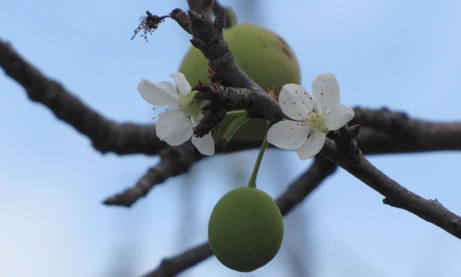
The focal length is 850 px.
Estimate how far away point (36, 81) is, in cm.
27.3
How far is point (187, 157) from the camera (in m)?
0.311
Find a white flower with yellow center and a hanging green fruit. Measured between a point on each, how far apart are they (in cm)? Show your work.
White flower with yellow center: pixel (309, 116), depth ≈ 20.1 cm
Hanging green fruit: pixel (245, 229), depth ≈ 20.9 cm
Offset across the image ≈ 3.1 cm
Depth offset = 20.9 - 20.1 = 0.8 cm
Total distance = sqrt(offset across the image^2 + depth offset^2) = sqrt(3.1^2 + 0.8^2) = 3.2 cm
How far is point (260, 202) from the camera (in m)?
0.212
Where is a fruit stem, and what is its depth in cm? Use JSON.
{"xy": [258, 163], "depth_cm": 21.7}
